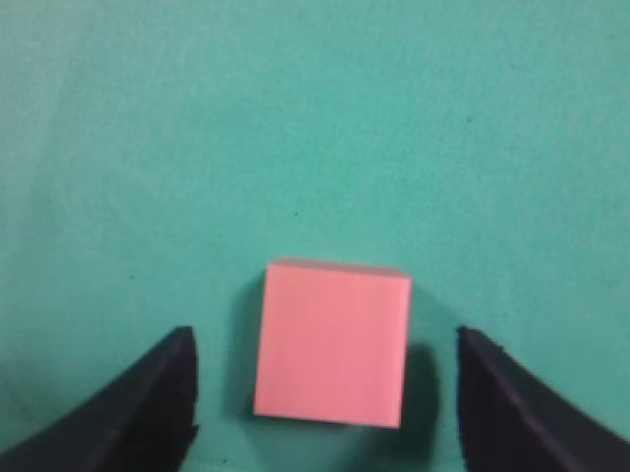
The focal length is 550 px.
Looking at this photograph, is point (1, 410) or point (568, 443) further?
point (1, 410)

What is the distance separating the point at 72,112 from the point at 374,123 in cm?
8.5

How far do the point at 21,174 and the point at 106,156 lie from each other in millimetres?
24

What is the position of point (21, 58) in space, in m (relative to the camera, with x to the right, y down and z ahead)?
(-0.082, -0.050, 0.155)

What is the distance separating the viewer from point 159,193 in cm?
15.4

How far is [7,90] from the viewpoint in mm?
155

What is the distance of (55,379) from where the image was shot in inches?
6.06

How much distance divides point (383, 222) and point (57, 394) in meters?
0.101

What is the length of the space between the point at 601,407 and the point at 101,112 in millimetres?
159

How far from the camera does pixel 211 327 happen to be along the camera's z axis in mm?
153

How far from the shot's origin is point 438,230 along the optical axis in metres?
0.152

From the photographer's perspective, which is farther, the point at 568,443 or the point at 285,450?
the point at 285,450

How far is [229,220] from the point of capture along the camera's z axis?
153mm

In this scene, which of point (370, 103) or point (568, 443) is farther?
point (370, 103)

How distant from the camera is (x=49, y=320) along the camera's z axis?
15.4cm

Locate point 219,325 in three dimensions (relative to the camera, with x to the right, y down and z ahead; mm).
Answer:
(-26, 25, 153)

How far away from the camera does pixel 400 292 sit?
0.379 feet

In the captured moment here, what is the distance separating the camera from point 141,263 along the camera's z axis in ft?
0.504

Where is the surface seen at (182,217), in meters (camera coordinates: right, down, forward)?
(-0.037, -0.005, 0.154)

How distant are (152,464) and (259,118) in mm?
93

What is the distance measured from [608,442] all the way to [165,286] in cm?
11.3
